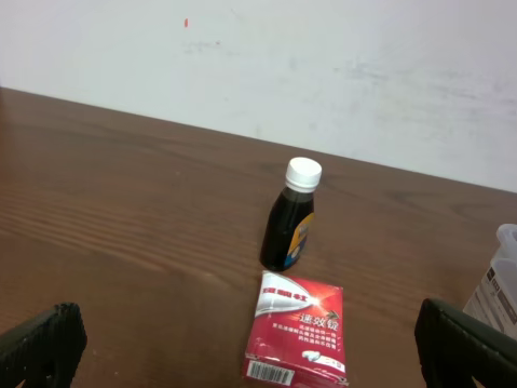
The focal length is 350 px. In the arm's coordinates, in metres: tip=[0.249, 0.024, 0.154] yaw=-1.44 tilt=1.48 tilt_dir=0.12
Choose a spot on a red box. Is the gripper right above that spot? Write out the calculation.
Red box: pixel (296, 351)
Going straight down, the gripper lands: below the picture
Error right in the picture ≈ 0.059 m
Error up in the picture ≈ 0.083 m
Picture right, in the arm's axes = (cos(yaw), sin(yaw)) = (cos(-1.44), sin(-1.44)) = (0.130, -0.991)
Picture up, in the arm's axes = (-sin(yaw), cos(yaw)) = (0.991, 0.130)
Move = error right × picture right + error up × picture up = 0.059 × (0.130, -0.991) + 0.083 × (0.991, 0.130) = (0.090, -0.048) m
New position = tip + move = (0.249, 0.024) + (0.090, -0.048) = (0.339, -0.024) m
Distance to move = √(0.090² + (-0.048)²) = 0.102 m
Lined up (within 0.02 m)? 0.102 ≥ 0.02, so no
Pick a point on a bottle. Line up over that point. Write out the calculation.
Bottle: pixel (290, 216)
Going straight down, the gripper lands: below the picture
Error right in the picture ≈ 0.061 m
Error up in the picture ≈ 0.200 m
Picture right, in the arm's axes = (cos(yaw), sin(yaw)) = (cos(-1.44), sin(-1.44)) = (0.130, -0.991)
Picture up, in the arm's axes = (-sin(yaw), cos(yaw)) = (0.991, 0.130)
Move = error right × picture right + error up × picture up = 0.061 × (0.130, -0.991) + 0.200 × (0.991, 0.130) = (0.206, -0.034) m
New position = tip + move = (0.249, 0.024) + (0.206, -0.034) = (0.455, -0.010) m
Distance to move = √(0.206² + (-0.034)²) = 0.209 m
Lined up to begin with (within 0.02 m)? 0.209 ≥ 0.02, so no
